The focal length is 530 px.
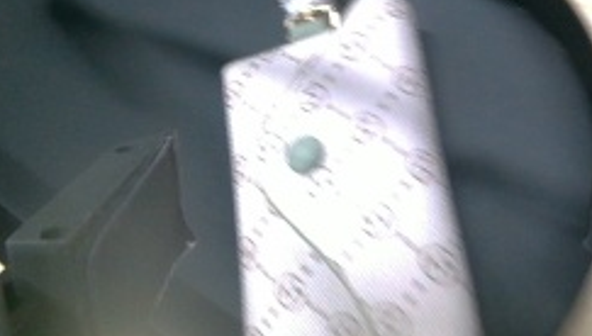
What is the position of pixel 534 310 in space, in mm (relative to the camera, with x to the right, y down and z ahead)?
(62, 37, 136)

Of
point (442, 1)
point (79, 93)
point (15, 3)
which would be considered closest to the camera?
point (442, 1)

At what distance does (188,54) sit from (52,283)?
14.6 cm

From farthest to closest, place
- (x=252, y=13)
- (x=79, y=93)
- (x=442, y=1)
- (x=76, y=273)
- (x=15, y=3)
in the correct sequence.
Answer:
(x=15, y=3) → (x=79, y=93) → (x=252, y=13) → (x=442, y=1) → (x=76, y=273)

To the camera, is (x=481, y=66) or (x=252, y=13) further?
(x=252, y=13)

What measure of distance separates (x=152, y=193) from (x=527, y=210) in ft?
0.332

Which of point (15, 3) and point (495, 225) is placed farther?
point (15, 3)

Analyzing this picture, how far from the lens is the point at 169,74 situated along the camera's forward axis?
20.3 cm

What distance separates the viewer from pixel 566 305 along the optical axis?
0.133 m

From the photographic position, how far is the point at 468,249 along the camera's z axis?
14.5cm

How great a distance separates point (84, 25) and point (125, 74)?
0.037 metres

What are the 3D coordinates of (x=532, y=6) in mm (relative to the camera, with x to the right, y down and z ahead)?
(68, -47, 145)

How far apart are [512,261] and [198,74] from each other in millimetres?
125

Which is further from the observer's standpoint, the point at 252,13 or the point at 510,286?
the point at 252,13

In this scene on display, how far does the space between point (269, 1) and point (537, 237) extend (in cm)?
12.1

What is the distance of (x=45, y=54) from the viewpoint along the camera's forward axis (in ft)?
0.767

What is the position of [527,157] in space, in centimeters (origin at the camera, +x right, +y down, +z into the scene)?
(6.5, -0.3, 14.3)

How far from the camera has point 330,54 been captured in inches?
6.09

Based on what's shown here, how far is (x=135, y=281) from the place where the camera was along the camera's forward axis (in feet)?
0.271

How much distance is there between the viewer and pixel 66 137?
0.217 meters

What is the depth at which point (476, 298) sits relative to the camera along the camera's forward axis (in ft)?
0.466

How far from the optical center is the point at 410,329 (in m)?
0.132

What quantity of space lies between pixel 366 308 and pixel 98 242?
83 mm
